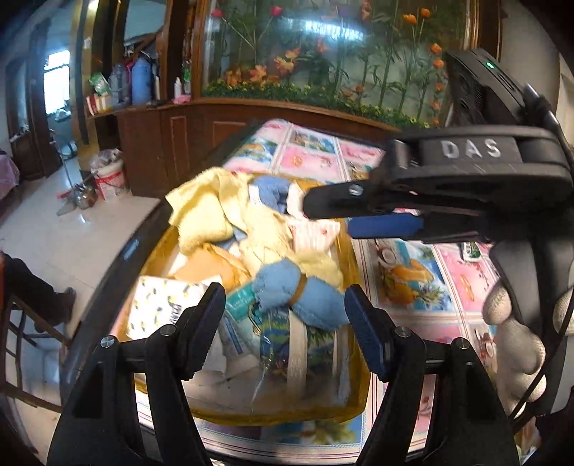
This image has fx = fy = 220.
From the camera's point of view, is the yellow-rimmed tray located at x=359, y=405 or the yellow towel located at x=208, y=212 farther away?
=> yellow towel
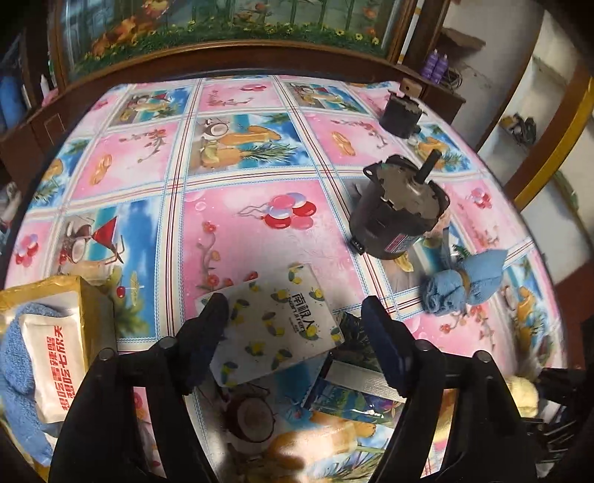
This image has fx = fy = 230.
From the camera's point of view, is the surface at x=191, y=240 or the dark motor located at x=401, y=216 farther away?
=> surface at x=191, y=240
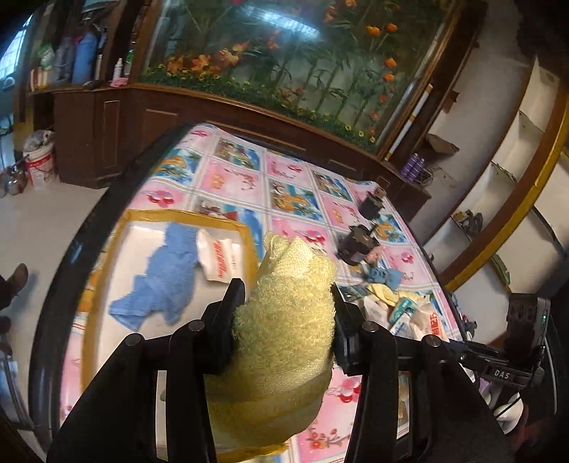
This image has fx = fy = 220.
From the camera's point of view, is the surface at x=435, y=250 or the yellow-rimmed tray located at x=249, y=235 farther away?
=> surface at x=435, y=250
